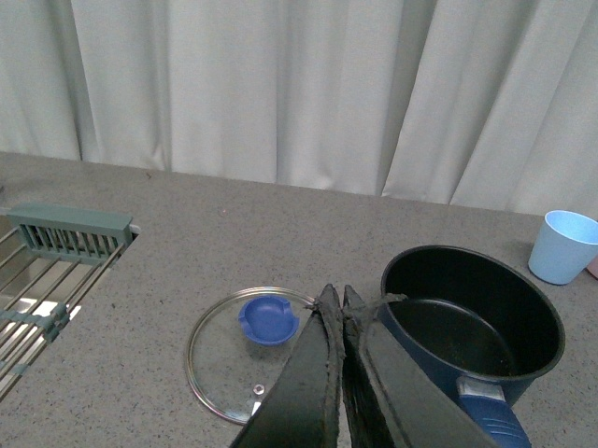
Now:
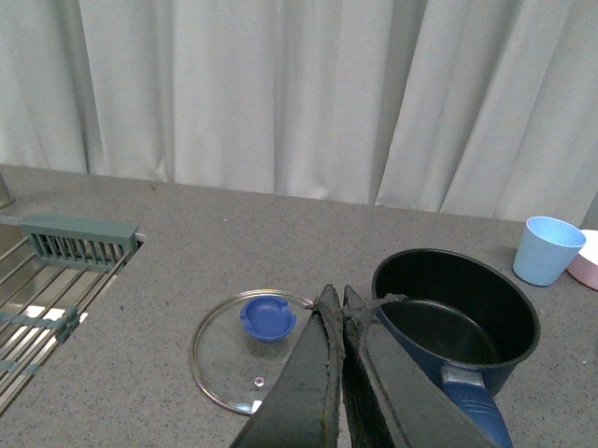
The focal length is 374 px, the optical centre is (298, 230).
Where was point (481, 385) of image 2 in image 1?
[502, 399]
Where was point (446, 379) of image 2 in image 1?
[463, 392]
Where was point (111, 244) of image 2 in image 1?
[104, 235]
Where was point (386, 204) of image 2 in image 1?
[393, 195]
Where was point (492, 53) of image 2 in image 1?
[512, 33]
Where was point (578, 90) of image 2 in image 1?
out of view
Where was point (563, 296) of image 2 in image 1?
[582, 295]
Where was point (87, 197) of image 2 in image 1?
[79, 186]
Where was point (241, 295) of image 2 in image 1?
[240, 293]
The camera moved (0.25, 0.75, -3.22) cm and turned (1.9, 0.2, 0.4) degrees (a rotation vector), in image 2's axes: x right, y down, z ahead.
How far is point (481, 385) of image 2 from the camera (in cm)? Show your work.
Same point in image 1: (502, 399)
Lens distortion: small
Corrected for the turn = (502, 399) rotated by (-1.9, -0.2, -0.4) degrees = (505, 412)
Shift in y = 412 - 385 = 27 px
Pixels from centre = 412 - 230 = 182 px
Depth = (focal length * move down - pixels from centre * move ahead) / shift = (374 * 0.75 - 182 * (-3.22)) / 27 = (280.5 - (-586.04)) / 27 = 866.54 / 27 = 32.1 cm
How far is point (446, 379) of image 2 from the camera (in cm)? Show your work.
Same point in image 1: (463, 392)
Lens distortion: small
Corrected for the turn = (463, 392) rotated by (-1.9, -0.2, -0.4) degrees = (465, 406)
Shift in y = 406 - 379 = 27 px
Pixels from centre = 406 - 230 = 176 px
Depth = (focal length * move down - pixels from centre * move ahead) / shift = (374 * 0.75 - 176 * (-3.22)) / 27 = (280.5 - (-566.72)) / 27 = 847.22 / 27 = 31.4 cm
